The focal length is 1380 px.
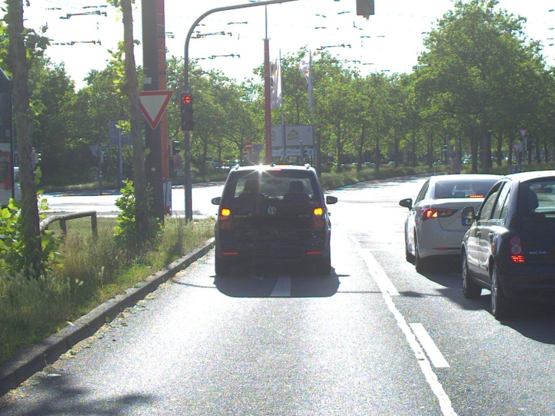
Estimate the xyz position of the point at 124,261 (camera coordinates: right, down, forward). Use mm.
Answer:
(-2057, 720, 18515)

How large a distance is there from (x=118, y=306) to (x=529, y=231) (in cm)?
427

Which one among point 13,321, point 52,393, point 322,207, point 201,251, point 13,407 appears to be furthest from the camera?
point 201,251

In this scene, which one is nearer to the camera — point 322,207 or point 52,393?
point 52,393

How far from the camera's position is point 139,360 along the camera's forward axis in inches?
437

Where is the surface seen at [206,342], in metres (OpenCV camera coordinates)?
(-0.64, 1.20, 12.41)

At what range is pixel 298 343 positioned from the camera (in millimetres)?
12200

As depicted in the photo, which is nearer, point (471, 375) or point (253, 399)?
point (253, 399)

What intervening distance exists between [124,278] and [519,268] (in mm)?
5295

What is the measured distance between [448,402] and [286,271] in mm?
11889

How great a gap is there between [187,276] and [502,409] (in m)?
11.4

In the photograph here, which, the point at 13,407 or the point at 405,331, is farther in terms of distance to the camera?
the point at 405,331

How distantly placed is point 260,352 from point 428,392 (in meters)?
2.42

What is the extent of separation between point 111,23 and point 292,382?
30.4m

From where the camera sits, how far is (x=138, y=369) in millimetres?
10603

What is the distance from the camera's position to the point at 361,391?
9.64m

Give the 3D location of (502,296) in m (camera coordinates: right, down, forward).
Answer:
(2.33, 0.92, 14.26)

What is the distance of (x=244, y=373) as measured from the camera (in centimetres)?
1046

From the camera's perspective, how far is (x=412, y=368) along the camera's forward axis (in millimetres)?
10725

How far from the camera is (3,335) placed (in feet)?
37.9

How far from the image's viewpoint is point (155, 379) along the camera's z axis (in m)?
10.3

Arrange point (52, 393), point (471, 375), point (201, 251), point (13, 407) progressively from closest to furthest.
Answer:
point (13, 407) → point (52, 393) → point (471, 375) → point (201, 251)

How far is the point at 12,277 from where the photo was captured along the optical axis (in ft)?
42.2
